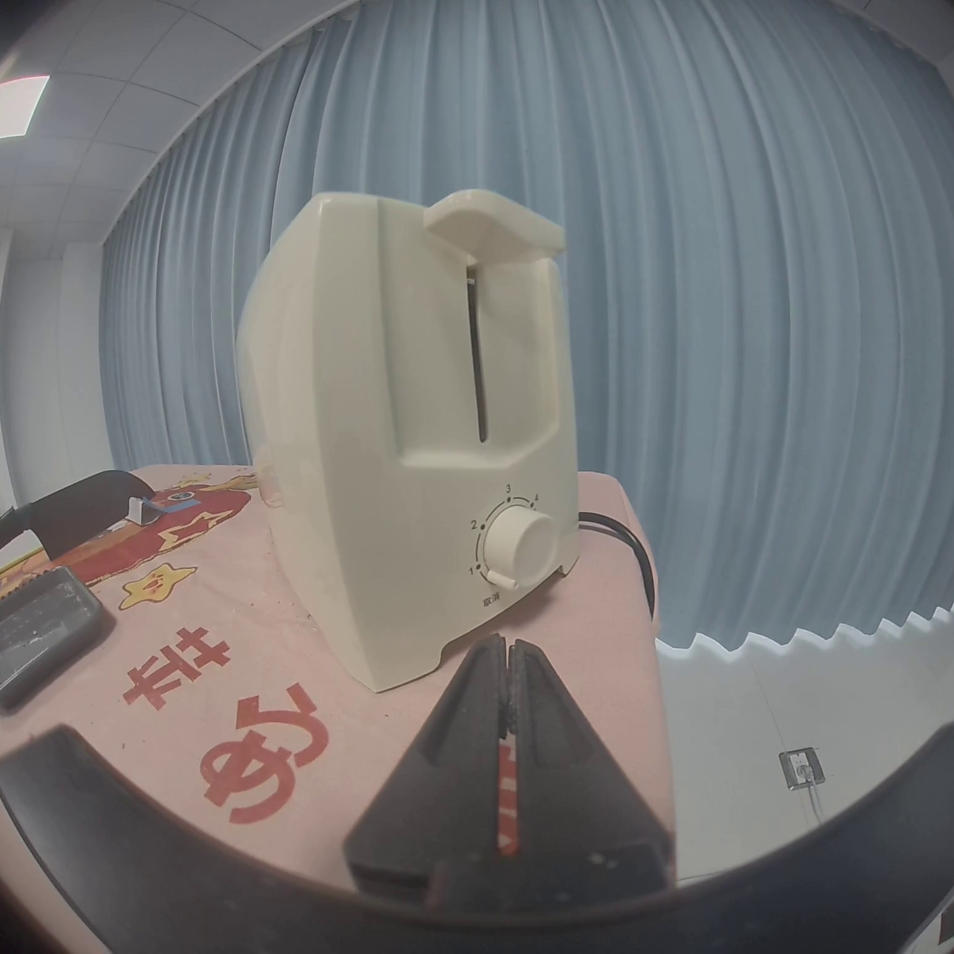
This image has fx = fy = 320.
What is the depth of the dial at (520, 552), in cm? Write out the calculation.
Physical size: about 3.0 cm
Edge pixels: (520, 505), (520, 588)
Apparent size = 588 - 505 = 83 px
Distance from the camera = focal length * physical size / apparent size = 320 * 3.0 / 83 = 11.6 cm
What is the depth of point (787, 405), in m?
0.68
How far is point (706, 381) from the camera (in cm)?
72.1
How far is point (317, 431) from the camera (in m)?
0.07
